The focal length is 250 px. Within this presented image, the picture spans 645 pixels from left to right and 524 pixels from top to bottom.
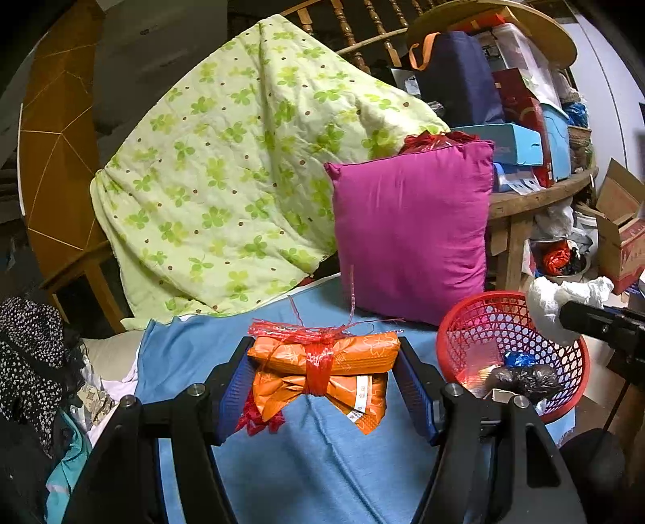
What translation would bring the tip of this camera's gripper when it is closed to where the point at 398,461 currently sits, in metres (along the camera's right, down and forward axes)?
(0.107, 0.223, 0.134)

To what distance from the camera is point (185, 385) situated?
0.517 m

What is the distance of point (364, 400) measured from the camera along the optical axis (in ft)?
0.333

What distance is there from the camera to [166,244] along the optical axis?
0.885m

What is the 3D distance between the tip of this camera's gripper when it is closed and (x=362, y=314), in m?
0.502

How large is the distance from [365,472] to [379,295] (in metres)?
0.360

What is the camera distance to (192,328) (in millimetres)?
691

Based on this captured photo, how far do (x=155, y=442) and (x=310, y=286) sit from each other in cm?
84.1

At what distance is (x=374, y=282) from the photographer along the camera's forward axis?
1.717 ft

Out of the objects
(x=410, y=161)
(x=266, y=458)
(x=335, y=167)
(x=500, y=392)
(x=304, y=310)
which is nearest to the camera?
(x=500, y=392)

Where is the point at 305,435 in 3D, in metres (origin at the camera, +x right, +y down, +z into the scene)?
(-0.025, 0.253, 0.338)

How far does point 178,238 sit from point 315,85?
81.6 cm

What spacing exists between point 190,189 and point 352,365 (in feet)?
3.547

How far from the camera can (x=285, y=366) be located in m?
0.099

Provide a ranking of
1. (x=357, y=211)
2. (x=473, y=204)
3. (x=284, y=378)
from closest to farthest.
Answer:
(x=284, y=378) < (x=473, y=204) < (x=357, y=211)

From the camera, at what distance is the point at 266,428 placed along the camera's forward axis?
36.7cm

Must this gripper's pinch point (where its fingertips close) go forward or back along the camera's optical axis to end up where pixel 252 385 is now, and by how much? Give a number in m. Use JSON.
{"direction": "back", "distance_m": 0.027}

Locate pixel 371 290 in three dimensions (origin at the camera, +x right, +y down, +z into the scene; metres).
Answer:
(0.109, 0.030, 0.543)

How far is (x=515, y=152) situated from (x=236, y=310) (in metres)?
1.016

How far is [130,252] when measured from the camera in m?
0.835

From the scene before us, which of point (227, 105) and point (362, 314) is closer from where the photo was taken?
point (362, 314)

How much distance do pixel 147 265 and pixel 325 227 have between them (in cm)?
73.0

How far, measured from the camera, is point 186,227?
0.923 meters

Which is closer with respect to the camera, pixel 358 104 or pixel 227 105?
pixel 358 104

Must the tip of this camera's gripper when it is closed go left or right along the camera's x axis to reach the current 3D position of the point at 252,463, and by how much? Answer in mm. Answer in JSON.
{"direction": "left", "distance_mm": 111}

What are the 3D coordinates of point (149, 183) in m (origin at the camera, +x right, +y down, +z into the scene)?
(-0.767, -0.416, 0.848)

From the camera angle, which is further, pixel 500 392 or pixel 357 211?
pixel 357 211
